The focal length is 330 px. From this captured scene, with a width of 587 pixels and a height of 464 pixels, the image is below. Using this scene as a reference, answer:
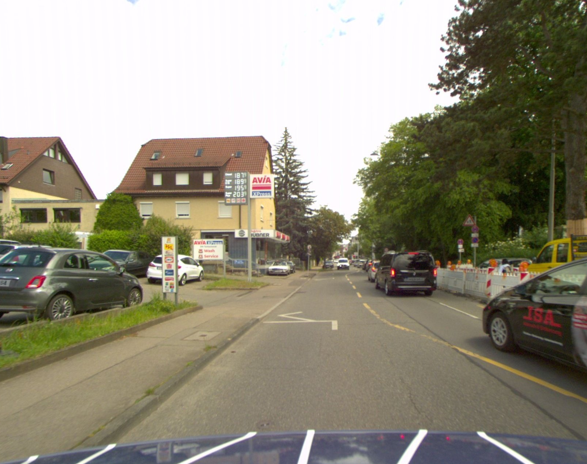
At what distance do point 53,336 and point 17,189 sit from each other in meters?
35.0

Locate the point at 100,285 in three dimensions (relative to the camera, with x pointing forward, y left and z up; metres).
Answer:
(7.49, 4.22, -1.20)

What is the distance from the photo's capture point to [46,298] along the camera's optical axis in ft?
20.0

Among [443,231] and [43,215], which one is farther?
[43,215]

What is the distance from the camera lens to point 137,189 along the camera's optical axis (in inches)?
1216

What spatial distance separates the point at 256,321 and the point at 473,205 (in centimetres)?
2225

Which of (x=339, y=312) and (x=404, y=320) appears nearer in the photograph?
(x=404, y=320)

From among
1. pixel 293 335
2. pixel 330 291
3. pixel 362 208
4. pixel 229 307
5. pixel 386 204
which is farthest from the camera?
pixel 362 208

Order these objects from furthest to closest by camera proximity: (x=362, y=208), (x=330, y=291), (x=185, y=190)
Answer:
(x=362, y=208)
(x=185, y=190)
(x=330, y=291)

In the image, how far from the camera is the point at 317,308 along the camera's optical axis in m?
11.2

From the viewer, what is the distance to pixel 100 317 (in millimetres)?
8188

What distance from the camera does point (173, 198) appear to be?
1190 inches

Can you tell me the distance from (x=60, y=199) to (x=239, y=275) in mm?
23931

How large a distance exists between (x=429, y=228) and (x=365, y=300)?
2081 centimetres

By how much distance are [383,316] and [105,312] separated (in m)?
6.96

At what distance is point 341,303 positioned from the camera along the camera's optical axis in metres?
12.2

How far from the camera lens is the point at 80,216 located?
31232 mm

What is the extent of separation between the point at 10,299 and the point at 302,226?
43040 millimetres

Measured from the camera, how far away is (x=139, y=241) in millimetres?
20124

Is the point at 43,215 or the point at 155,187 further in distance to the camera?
the point at 43,215

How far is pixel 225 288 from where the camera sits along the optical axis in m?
16.3

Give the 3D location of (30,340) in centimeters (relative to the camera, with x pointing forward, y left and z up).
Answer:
(525, 407, -170)

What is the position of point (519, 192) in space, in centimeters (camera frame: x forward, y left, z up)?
(2610, -1821, 317)
